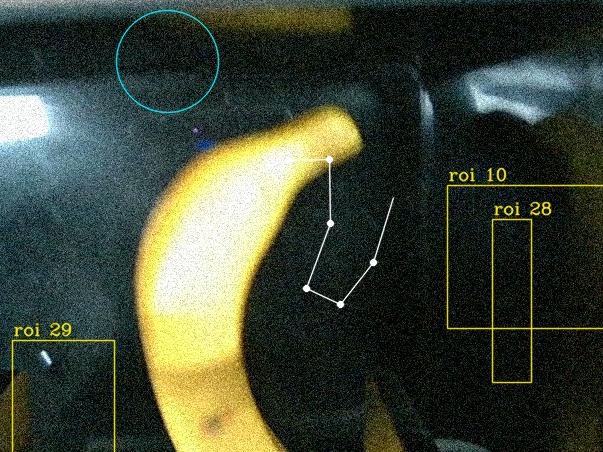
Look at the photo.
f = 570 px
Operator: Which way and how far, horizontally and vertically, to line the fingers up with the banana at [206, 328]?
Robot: 0.1 inches to the right, 0.6 inches up
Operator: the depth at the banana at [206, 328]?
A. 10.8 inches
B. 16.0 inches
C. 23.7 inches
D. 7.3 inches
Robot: D
